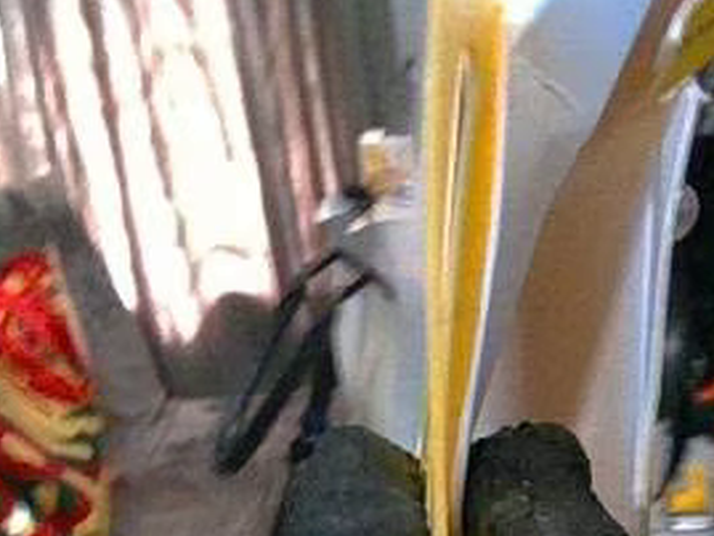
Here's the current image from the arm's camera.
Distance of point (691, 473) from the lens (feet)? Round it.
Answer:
2 ft.
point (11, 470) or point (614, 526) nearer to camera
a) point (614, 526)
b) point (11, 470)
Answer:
a
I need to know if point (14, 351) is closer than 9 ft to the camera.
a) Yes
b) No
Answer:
a
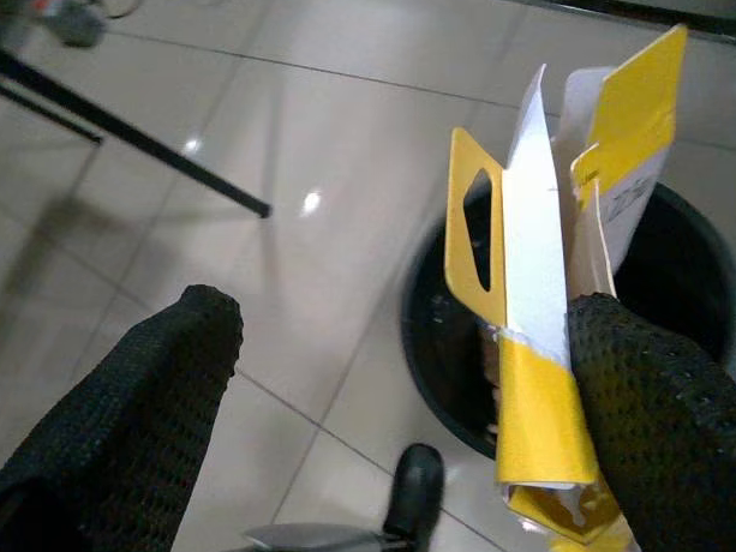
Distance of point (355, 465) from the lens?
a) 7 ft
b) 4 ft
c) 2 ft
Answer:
c
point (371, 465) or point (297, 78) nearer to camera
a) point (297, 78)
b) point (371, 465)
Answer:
b
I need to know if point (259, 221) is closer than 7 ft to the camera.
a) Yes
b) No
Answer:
a
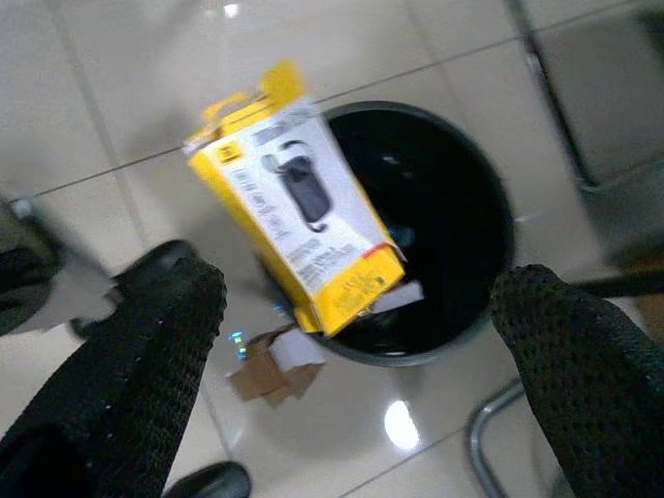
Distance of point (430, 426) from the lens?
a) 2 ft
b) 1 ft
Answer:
a
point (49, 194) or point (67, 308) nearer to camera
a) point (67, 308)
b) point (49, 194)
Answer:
a
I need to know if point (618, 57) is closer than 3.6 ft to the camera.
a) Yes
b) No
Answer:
a
